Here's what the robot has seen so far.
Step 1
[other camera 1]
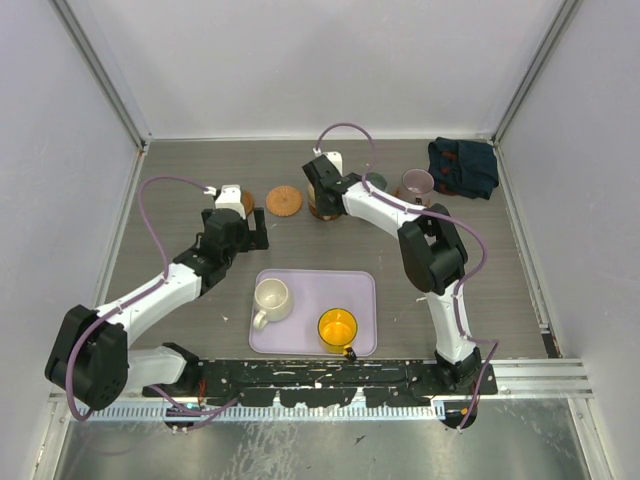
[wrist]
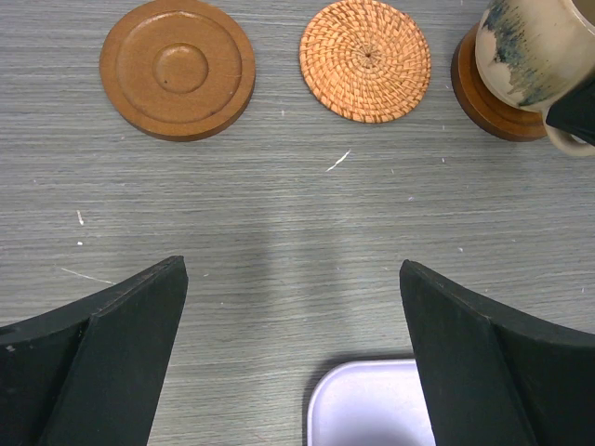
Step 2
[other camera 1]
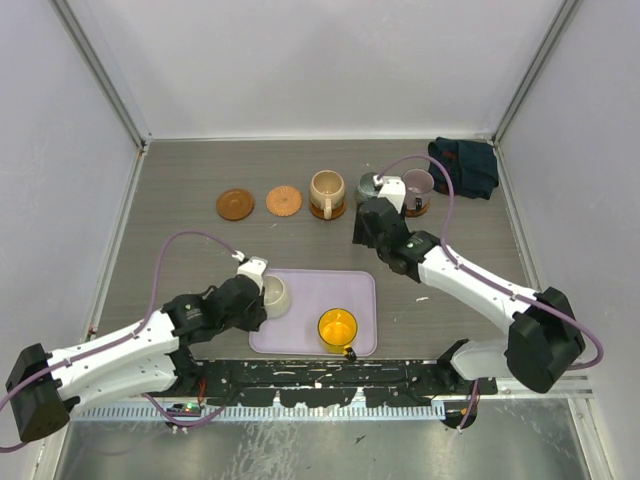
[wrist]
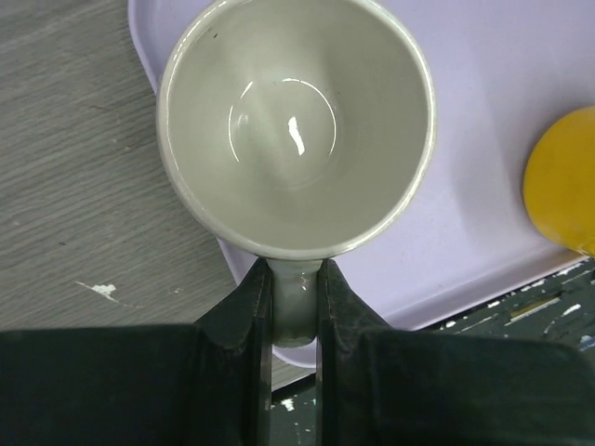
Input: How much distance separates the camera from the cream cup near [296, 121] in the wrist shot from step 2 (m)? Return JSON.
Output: {"answer_m": 0.145}
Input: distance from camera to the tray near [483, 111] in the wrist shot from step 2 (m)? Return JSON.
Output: {"answer_m": 0.202}
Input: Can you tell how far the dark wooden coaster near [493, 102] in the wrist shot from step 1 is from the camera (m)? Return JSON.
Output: {"answer_m": 0.283}
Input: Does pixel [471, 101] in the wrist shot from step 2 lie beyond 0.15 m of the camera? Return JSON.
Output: {"answer": true}
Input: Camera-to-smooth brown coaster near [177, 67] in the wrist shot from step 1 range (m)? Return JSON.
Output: {"answer_m": 0.266}
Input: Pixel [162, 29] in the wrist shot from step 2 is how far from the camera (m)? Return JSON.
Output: {"answer_m": 0.167}
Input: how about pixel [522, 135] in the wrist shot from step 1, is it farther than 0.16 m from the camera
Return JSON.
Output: {"answer": true}
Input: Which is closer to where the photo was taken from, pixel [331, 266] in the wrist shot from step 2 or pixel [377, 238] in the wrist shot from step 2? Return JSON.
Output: {"answer": "pixel [331, 266] in the wrist shot from step 2"}
